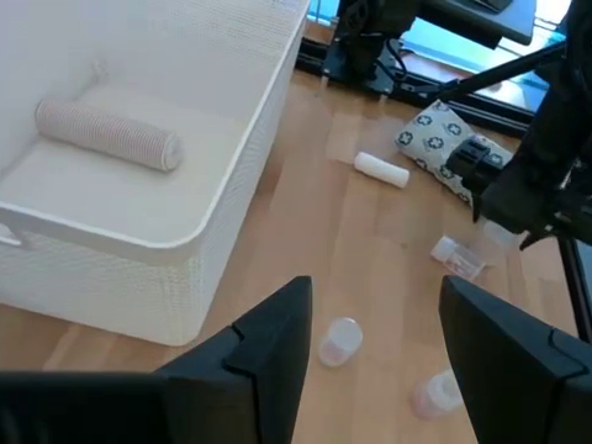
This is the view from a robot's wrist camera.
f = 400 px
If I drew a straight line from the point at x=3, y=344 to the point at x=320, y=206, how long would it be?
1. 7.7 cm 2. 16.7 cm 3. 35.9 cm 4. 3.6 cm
3
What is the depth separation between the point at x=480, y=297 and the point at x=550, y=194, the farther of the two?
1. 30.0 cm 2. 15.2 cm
1
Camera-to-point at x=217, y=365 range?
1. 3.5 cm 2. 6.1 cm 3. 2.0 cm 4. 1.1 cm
2
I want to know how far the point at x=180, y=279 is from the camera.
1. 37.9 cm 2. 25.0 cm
2
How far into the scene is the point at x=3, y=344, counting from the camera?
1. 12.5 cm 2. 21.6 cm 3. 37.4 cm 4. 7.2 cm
3
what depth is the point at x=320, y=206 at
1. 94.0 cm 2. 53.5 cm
2
